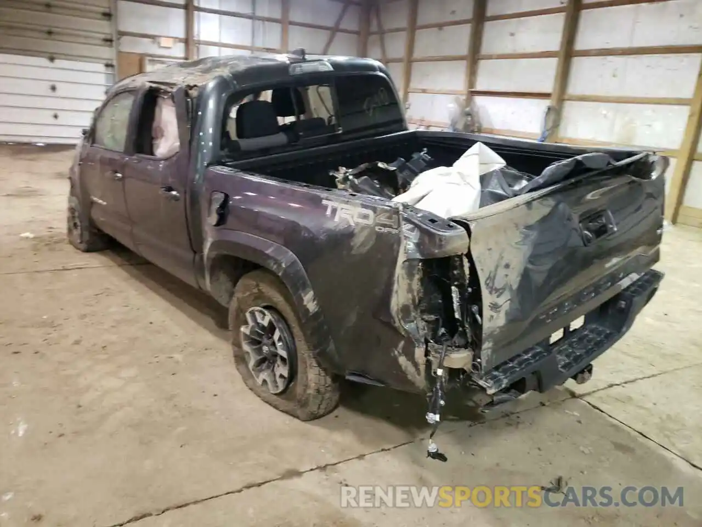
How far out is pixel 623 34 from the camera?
28.7ft

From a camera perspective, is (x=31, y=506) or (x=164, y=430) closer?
(x=31, y=506)

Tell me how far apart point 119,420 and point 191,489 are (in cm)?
70

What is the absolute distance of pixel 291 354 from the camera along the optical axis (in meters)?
2.63

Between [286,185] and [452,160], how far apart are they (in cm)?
186

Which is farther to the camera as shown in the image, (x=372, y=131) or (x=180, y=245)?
(x=372, y=131)

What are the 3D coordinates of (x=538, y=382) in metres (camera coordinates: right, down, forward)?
(0.79, 0.50, 2.22)

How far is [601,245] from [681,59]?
7.31 meters

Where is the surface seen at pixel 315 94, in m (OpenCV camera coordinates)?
(-0.24, -1.16, 3.64)

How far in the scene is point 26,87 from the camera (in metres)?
12.6

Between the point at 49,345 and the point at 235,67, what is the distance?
214cm

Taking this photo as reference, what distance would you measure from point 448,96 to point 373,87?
379 inches

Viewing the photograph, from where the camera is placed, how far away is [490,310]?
1897mm

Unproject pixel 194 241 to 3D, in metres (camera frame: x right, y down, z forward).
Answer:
(-0.95, -0.13, 3.19)

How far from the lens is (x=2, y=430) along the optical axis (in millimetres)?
2580

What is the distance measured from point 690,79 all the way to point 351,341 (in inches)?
315

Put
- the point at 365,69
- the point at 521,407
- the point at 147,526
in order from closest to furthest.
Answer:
the point at 147,526 → the point at 521,407 → the point at 365,69

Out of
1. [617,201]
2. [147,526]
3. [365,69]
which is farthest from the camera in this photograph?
[365,69]

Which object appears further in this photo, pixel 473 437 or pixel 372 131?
pixel 372 131

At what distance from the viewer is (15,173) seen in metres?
9.33

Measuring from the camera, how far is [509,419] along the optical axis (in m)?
2.81

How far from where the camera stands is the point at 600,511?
2221mm

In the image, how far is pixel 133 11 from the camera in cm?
1309
